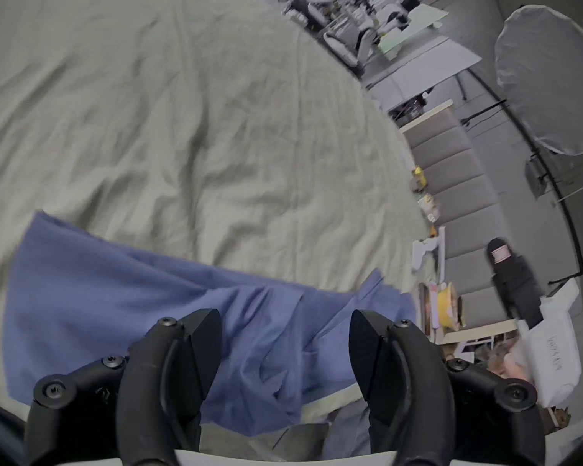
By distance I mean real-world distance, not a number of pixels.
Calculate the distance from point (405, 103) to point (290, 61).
About 102.9 inches
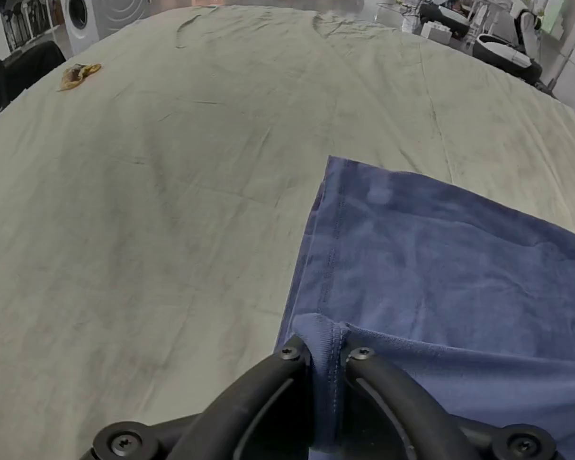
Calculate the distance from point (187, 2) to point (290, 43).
About 175.6 inches
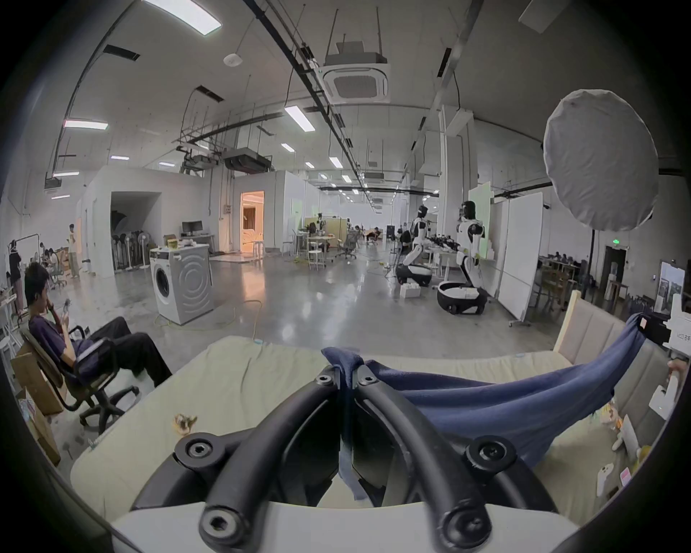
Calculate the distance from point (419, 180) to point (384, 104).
About 116.7 inches
